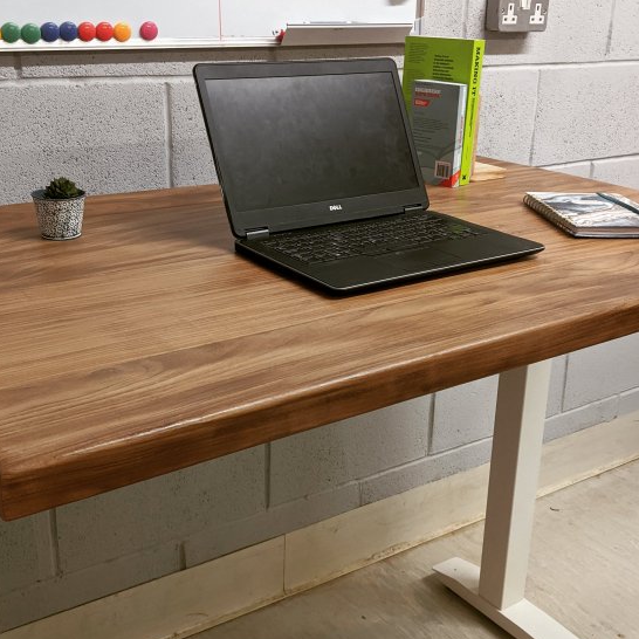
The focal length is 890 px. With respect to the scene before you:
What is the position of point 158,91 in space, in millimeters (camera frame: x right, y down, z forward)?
(-258, -365, 1433)

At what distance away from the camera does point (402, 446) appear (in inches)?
77.1

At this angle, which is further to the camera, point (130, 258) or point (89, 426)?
point (130, 258)

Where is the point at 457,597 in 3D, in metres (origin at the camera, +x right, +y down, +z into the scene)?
(0.28, 0.57, 1.84)

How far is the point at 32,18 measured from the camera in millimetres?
1267

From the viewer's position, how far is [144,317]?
85 centimetres

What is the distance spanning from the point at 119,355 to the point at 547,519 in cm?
162

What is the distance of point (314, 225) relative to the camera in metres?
1.13

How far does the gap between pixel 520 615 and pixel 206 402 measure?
1256 millimetres

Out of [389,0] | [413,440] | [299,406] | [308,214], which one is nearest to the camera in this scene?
[299,406]

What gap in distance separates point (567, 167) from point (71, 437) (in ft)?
5.48

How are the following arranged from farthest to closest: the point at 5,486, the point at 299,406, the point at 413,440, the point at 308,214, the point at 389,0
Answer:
the point at 413,440, the point at 389,0, the point at 308,214, the point at 299,406, the point at 5,486

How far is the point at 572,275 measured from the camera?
100 centimetres

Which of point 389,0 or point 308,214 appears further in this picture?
point 389,0

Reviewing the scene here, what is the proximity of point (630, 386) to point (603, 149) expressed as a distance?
669mm

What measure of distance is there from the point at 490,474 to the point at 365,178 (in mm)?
724

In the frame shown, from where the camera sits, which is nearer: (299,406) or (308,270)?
(299,406)

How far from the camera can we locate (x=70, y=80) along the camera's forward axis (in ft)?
4.43

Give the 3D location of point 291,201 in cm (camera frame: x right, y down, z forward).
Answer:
(-3, -15, 112)

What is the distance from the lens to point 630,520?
2.14 metres

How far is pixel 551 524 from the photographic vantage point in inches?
83.3

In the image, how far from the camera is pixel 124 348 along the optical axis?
2.54 feet

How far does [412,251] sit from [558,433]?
1393 mm
